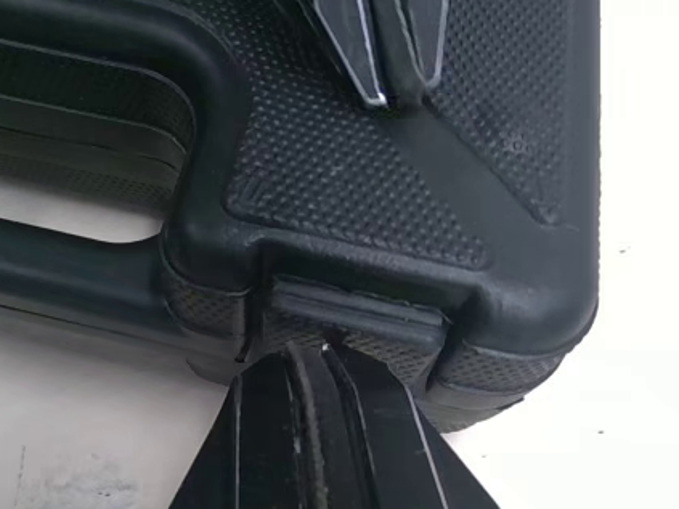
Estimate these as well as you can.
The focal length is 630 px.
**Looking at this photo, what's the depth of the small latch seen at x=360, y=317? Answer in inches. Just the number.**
3.4

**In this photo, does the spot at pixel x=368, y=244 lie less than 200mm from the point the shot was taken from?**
Yes

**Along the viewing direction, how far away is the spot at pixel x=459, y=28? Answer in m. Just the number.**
0.104

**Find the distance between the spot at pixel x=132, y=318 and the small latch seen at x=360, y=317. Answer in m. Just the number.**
0.036

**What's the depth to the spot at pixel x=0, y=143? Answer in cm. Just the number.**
12.4

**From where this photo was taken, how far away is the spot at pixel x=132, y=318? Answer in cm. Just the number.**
9.6

